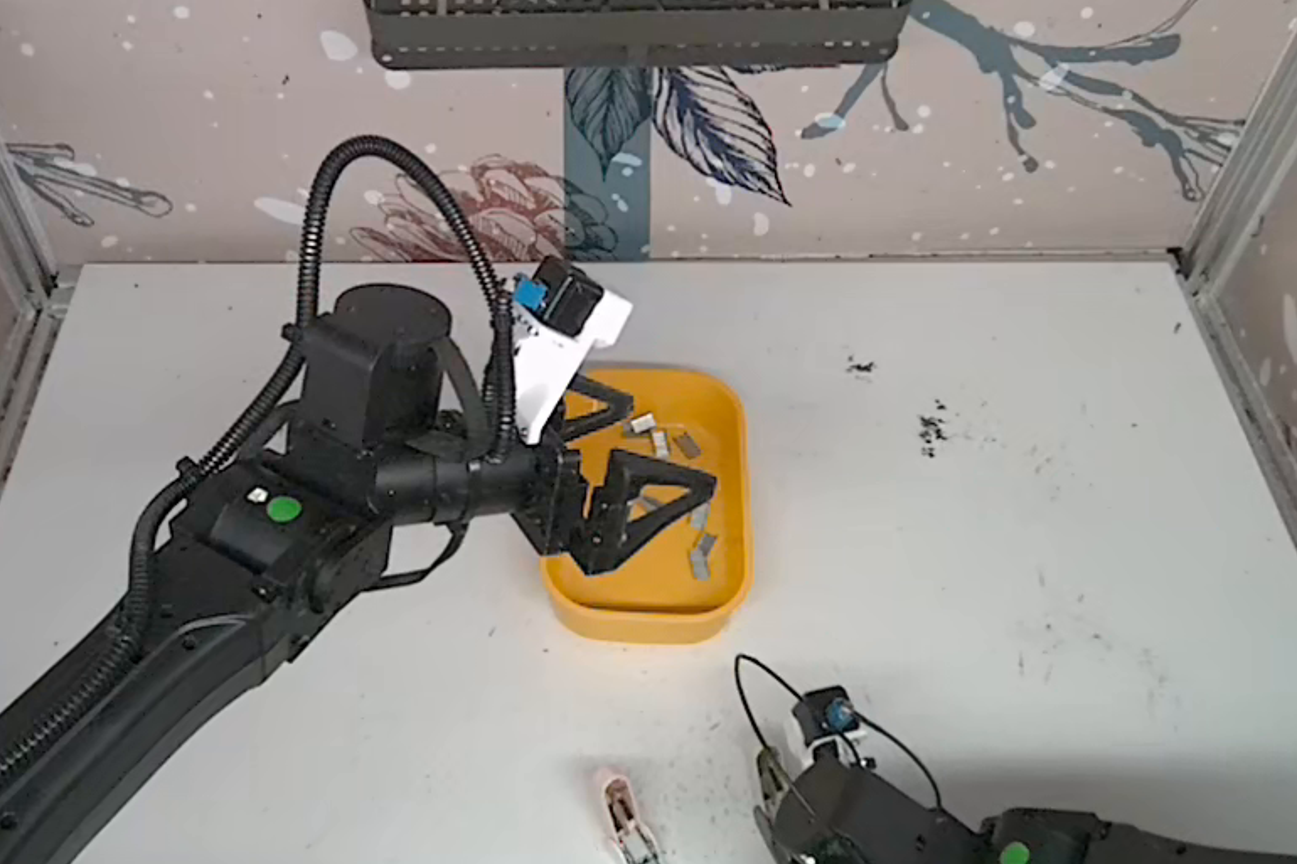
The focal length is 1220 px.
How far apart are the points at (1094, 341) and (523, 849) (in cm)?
71.8
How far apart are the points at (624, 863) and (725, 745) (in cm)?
12.2
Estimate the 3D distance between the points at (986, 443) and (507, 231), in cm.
50.6
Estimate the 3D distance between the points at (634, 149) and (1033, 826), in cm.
73.4
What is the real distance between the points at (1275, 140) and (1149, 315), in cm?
19.2
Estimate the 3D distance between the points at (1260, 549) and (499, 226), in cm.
74.9
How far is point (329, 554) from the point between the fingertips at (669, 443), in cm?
23.8
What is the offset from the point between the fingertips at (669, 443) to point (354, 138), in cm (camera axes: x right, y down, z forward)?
-16.2, -15.2, -13.7
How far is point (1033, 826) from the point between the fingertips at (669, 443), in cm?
27.4
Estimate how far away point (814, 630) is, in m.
0.976
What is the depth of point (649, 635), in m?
0.959
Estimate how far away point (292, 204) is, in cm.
123.1
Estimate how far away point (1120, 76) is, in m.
1.111
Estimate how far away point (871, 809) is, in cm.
64.5
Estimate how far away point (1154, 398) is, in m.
1.132
